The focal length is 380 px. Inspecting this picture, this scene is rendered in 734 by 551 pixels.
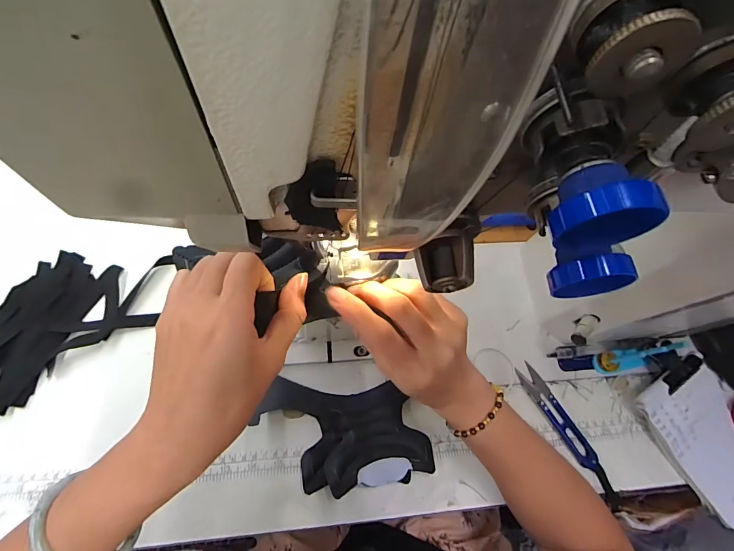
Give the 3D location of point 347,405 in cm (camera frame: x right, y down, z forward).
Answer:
(-2.1, 13.5, 39.8)

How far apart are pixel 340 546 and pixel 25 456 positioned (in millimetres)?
383

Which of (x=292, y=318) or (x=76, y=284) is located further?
(x=76, y=284)

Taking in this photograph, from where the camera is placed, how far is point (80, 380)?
41.3 centimetres

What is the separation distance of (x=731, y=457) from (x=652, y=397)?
4.00 inches

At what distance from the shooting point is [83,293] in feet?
1.464

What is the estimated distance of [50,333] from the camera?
419 millimetres

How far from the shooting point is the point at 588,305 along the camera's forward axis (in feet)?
1.337

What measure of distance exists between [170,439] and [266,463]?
0.208 metres

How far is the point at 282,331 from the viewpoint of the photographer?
0.749ft

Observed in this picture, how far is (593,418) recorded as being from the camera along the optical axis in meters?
0.439

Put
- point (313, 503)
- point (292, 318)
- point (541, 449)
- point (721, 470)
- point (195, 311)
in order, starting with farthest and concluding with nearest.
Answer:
point (721, 470)
point (313, 503)
point (541, 449)
point (292, 318)
point (195, 311)

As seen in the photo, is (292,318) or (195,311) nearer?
(195,311)

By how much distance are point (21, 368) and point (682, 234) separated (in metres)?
0.609

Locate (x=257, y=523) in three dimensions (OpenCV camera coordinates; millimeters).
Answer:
(-103, 233, 359)

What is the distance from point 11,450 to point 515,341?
543 millimetres

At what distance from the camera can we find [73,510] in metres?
0.216

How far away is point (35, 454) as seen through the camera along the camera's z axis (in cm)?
37.5

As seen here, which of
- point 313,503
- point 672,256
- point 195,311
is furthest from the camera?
point 313,503

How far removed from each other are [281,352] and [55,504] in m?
0.158

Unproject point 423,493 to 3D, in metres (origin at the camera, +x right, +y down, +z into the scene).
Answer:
(0.056, 0.216, 0.380)

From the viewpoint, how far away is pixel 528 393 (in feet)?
1.440

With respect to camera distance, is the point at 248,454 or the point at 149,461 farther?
the point at 248,454
